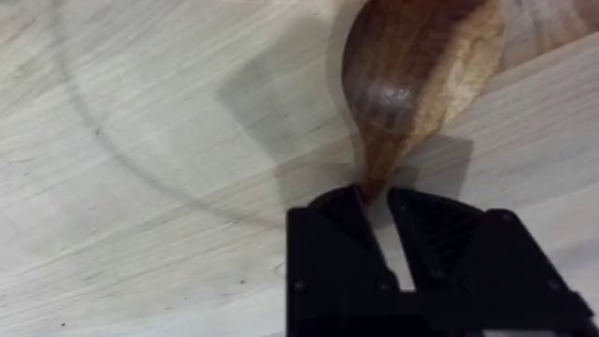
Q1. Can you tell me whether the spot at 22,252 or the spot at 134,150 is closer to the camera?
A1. the spot at 134,150

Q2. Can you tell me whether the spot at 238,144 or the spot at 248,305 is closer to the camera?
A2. the spot at 238,144

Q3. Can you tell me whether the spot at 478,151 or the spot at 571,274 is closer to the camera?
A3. the spot at 478,151

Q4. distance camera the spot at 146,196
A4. ~21.3 cm

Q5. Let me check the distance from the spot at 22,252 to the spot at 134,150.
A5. ~12.7 cm

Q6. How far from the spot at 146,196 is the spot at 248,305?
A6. ~11.6 cm

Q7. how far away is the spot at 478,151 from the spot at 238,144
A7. ~13.7 cm

